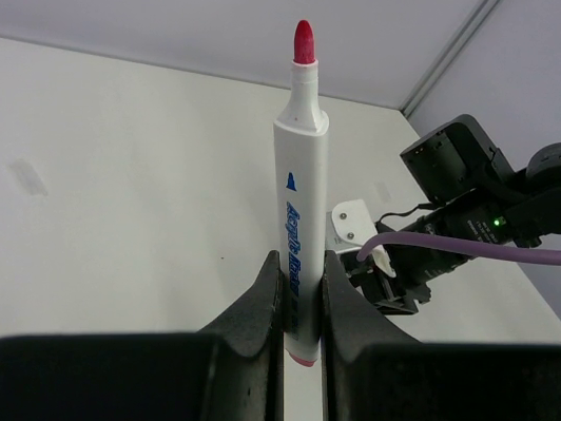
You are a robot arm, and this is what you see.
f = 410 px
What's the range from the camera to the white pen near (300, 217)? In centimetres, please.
The depth is 10.0 cm.
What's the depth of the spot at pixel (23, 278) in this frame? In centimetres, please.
I'd say 36.1 cm.
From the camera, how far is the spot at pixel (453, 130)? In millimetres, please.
That's 330 mm.
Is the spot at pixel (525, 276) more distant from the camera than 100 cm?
No
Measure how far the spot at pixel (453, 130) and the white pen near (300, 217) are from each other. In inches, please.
~10.9 in
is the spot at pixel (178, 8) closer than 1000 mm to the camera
Yes
